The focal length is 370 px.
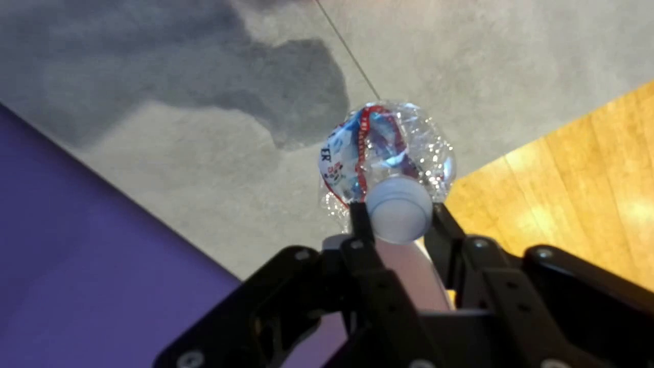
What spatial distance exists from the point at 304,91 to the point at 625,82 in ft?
0.802

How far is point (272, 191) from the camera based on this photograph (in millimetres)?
329

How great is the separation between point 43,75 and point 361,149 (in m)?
0.228

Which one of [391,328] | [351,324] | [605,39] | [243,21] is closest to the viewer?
[391,328]

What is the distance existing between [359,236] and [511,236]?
5.073 feet

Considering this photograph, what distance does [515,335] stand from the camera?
3.04 inches

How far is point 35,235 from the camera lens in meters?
0.254

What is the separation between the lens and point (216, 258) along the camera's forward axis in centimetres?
37.4

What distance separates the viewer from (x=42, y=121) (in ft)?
0.893

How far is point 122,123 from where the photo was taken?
0.279 metres

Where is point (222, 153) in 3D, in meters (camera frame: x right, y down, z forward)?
(-0.086, -0.026, 0.301)

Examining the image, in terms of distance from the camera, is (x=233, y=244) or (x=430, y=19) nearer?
(x=430, y=19)

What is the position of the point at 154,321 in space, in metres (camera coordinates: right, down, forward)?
(-0.137, 0.107, 0.295)

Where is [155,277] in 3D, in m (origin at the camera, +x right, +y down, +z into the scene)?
(-0.146, 0.077, 0.315)

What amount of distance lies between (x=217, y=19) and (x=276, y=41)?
39 mm

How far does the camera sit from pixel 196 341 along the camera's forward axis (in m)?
0.085

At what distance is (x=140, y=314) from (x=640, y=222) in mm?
1827

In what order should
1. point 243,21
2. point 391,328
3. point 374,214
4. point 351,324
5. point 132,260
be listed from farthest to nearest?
point 132,260 → point 243,21 → point 374,214 → point 351,324 → point 391,328

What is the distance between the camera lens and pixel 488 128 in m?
0.304

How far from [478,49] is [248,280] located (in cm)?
23.8

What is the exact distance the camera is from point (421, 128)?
175 mm

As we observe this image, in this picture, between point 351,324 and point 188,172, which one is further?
point 188,172

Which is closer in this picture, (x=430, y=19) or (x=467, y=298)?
(x=467, y=298)
